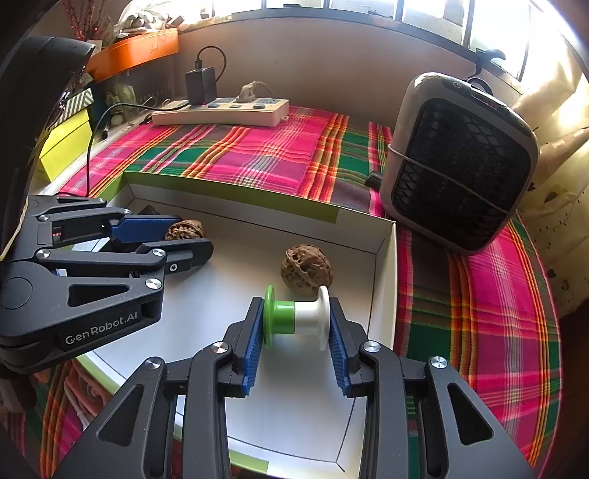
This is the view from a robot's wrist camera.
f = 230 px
[request] does pixel (x=472, y=260) exceed 400 mm in distance from the camera
(yes/no)
[reply] No
[request] For this photo, is pixel (x=245, y=363) or pixel (x=303, y=270) closer to the camera? Answer in a sentence.
[reply] Of pixel (x=303, y=270) and pixel (x=245, y=363), the one nearer the lens is pixel (x=245, y=363).
[request] Of pixel (x=183, y=296) and pixel (x=124, y=316), which has the smaller depth? Answer in a sentence.
[reply] Looking at pixel (x=183, y=296) and pixel (x=124, y=316), what sits nearer the lens is pixel (x=124, y=316).
[request] Which is the far one, pixel (x=316, y=89) or pixel (x=468, y=130)? Answer in a sentence.
[reply] Of pixel (x=316, y=89) and pixel (x=468, y=130), the one farther from the camera is pixel (x=316, y=89).
